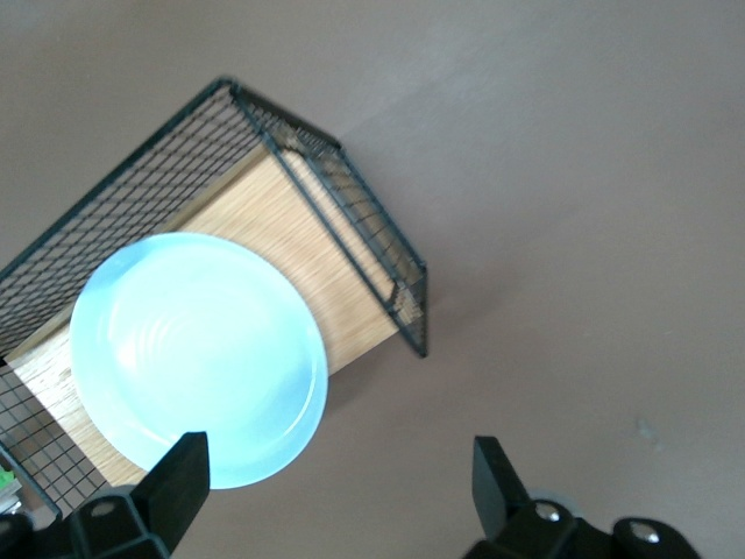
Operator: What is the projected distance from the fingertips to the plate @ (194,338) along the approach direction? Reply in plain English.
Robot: The approach depth from the fingertips to the plate @ (194,338) is about 16.0 cm.
